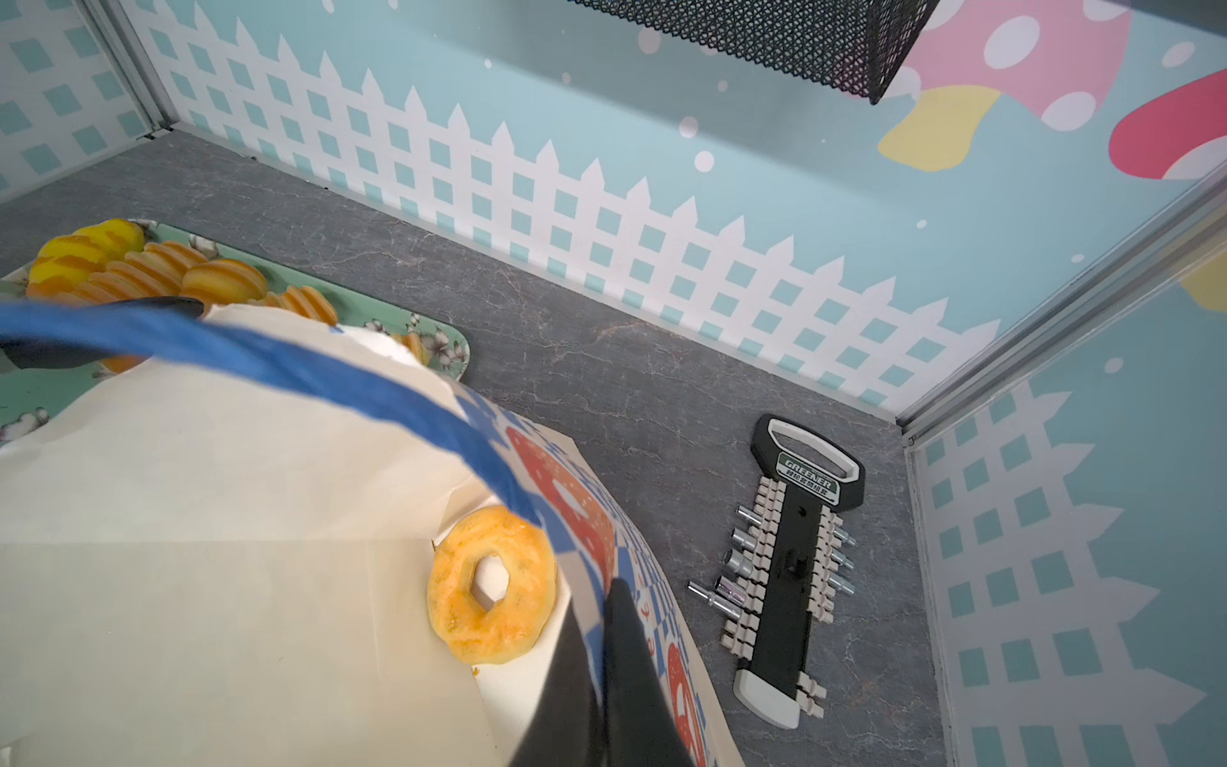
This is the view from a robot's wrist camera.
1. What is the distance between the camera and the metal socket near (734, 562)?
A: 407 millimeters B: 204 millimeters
A
